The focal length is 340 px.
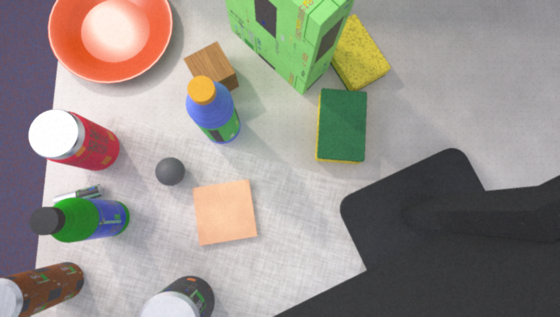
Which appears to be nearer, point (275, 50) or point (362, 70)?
point (275, 50)

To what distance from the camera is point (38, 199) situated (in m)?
1.28

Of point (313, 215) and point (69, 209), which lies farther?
point (313, 215)

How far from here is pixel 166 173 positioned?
488 millimetres

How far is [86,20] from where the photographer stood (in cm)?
56.1

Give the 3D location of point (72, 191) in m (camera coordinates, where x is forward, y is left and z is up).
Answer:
(0.508, 0.307, -0.049)

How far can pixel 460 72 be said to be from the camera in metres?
0.57

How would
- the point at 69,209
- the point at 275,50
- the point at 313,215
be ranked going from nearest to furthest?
the point at 69,209 → the point at 275,50 → the point at 313,215

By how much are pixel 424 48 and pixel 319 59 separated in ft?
0.74

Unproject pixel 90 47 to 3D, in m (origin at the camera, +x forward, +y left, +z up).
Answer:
(0.555, 0.305, 0.180)

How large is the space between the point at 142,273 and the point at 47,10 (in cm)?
138.6

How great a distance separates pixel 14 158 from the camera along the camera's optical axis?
1.30 metres

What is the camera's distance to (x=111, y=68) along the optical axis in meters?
0.55

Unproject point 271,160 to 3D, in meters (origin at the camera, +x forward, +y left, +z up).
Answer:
(0.538, 0.013, -0.003)

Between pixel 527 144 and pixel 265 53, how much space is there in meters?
0.44

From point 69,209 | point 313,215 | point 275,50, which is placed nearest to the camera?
point 69,209

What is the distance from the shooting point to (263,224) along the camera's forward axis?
0.52 meters

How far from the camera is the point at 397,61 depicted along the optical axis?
56.9 cm

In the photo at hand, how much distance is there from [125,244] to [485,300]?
468 mm

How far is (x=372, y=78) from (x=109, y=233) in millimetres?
445

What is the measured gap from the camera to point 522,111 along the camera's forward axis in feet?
1.84

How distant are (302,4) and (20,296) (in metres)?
0.43
